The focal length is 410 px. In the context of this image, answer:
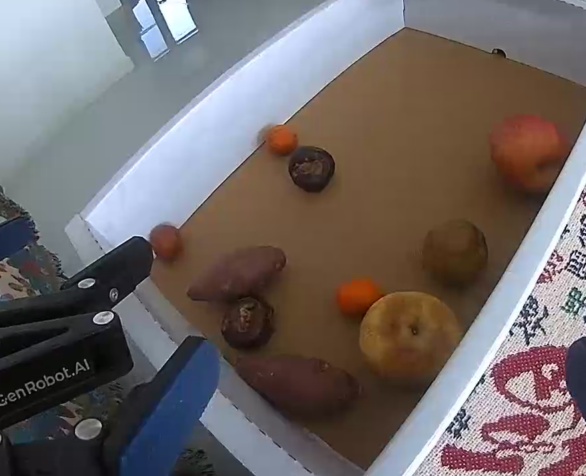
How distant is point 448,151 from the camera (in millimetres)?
362

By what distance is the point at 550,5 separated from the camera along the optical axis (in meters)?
0.314

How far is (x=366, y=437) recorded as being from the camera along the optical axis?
25.7 cm

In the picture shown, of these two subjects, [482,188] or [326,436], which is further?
[482,188]

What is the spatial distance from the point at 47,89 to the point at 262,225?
1821 mm

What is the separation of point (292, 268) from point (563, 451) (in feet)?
0.843

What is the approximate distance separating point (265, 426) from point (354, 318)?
0.410 feet

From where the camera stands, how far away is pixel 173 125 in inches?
13.68

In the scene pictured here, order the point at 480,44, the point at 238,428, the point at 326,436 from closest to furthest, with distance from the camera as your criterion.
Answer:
the point at 238,428 → the point at 326,436 → the point at 480,44

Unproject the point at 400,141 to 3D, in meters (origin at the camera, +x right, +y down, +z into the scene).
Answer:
(0.104, -0.096, 0.387)

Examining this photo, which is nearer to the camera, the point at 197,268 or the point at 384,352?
the point at 384,352

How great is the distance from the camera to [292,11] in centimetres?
174.2

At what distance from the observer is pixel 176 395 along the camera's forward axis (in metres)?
0.094

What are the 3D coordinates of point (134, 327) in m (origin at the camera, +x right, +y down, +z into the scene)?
(-0.102, 0.055, 0.242)

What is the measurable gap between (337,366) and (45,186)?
1.763 meters

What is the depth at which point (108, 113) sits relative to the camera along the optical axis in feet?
5.632

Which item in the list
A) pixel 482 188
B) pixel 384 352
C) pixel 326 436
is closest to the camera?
pixel 384 352

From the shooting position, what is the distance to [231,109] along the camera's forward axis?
38.4 centimetres

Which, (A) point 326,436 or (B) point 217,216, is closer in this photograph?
(A) point 326,436

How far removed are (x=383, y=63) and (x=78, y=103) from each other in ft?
5.976

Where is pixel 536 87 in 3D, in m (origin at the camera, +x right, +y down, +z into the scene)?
(0.261, -0.168, 0.372)

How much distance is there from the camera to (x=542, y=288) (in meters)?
0.273

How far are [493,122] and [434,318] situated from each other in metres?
0.237
